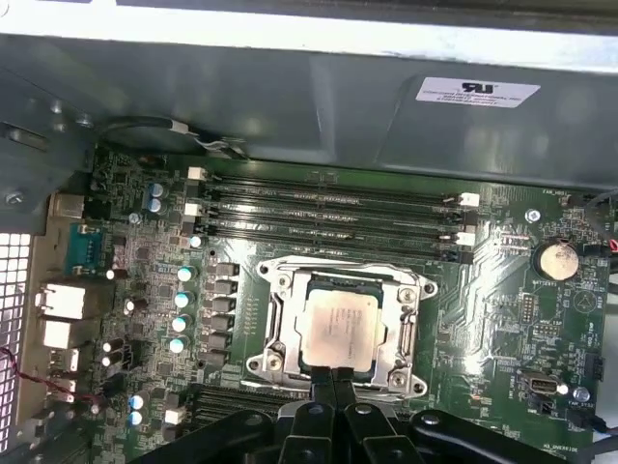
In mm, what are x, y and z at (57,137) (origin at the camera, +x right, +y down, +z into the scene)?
(-111, -44, 169)

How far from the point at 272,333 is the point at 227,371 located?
0.037m

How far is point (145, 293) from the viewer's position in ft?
0.749

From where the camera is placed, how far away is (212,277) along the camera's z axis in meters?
0.225

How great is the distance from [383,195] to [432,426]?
135mm

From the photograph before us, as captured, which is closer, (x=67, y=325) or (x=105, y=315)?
(x=67, y=325)

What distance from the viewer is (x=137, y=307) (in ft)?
0.717

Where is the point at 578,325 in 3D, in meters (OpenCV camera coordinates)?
(0.150, 0.049, 0.208)

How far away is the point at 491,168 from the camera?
19.4 centimetres

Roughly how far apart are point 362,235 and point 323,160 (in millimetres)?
48

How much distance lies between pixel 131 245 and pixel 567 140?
8.80 inches

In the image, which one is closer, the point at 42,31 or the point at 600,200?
the point at 42,31

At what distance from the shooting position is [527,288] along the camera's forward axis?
0.211m

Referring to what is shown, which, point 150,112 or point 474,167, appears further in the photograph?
point 474,167

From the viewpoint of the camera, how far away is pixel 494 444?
9.6cm

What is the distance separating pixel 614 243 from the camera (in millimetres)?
188

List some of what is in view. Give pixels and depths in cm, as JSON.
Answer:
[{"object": "case-wall sticker", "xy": [477, 92], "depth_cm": 10.7}]

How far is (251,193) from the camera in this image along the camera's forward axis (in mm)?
223
